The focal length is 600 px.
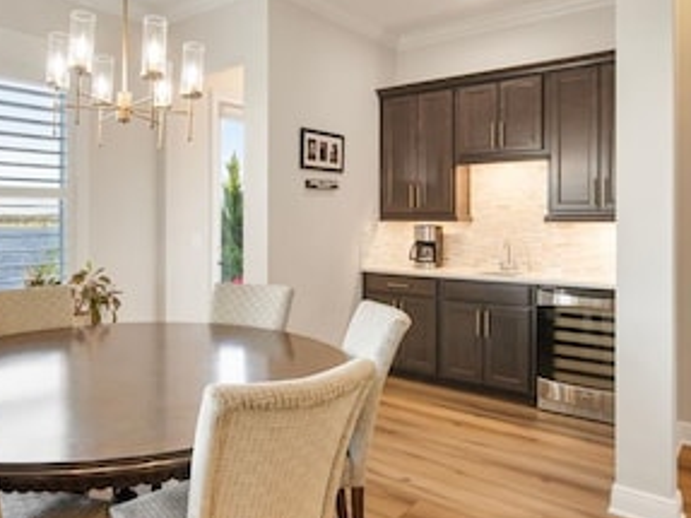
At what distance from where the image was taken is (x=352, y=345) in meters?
2.24

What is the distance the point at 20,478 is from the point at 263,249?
2.75 metres

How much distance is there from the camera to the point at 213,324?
273cm

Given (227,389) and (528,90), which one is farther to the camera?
(528,90)

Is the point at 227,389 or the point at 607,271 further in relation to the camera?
the point at 607,271

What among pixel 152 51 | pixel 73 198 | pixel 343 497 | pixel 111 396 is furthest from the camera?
pixel 73 198

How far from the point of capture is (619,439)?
2768 mm

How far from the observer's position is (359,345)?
2.18 meters

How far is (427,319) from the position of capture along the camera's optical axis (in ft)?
15.2

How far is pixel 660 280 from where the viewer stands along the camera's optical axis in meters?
2.62

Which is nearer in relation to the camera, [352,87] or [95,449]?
[95,449]

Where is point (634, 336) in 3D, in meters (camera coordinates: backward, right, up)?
(-2.70, 1.18, -0.32)

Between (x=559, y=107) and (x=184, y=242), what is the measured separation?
2.87m

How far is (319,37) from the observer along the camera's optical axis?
4.29 meters

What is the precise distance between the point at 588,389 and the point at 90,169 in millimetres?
3574

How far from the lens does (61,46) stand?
2.08 meters

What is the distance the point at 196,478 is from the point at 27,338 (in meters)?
1.46

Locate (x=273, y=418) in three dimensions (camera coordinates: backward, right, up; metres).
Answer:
(-1.21, -0.16, -0.33)

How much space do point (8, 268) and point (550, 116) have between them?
3.75m

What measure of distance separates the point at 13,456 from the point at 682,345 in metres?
3.52

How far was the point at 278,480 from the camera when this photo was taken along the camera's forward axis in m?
1.30

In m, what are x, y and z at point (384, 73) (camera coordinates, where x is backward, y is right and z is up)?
(-5.05, 0.27, 1.55)

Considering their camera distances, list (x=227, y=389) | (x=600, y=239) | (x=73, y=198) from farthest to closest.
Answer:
(x=600, y=239)
(x=73, y=198)
(x=227, y=389)
